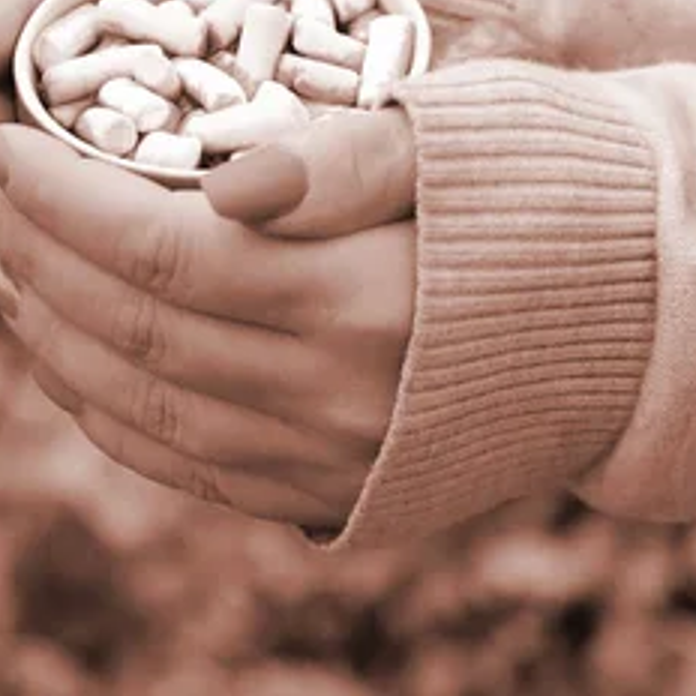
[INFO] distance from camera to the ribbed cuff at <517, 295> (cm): 42.6
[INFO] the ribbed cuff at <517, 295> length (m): 0.084
